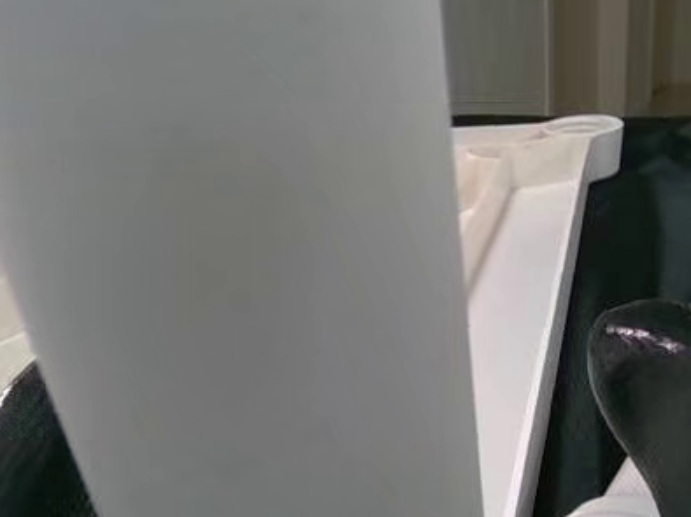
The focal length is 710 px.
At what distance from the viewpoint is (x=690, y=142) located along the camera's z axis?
536mm

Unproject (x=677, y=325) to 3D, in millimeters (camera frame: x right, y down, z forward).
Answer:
(39, 8, 82)

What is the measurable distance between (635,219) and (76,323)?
0.424 m

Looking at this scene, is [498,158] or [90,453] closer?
[90,453]

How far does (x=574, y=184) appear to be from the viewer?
1.573ft

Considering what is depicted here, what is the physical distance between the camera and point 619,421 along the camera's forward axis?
9.1 centimetres

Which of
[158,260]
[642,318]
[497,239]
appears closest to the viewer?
[158,260]

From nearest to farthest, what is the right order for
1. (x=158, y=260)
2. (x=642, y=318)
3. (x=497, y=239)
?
(x=158, y=260), (x=642, y=318), (x=497, y=239)

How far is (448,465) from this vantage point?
6.5cm

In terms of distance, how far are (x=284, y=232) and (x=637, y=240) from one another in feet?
1.257

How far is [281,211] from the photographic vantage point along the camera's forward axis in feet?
0.171

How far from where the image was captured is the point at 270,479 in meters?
0.057

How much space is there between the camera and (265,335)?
0.177ft

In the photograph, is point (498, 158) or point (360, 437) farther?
point (498, 158)

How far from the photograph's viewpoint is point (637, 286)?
0.338 metres

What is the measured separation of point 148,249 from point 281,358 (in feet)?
0.043

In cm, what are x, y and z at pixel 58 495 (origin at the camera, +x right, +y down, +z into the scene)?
(-2.6, 2.1, 6.1)

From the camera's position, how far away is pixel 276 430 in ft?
0.183

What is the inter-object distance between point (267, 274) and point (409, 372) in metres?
0.015

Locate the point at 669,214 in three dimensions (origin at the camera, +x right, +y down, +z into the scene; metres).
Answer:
(0.197, -0.026, 0.431)

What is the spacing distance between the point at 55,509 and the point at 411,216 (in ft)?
0.133

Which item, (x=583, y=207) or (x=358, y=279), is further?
(x=583, y=207)
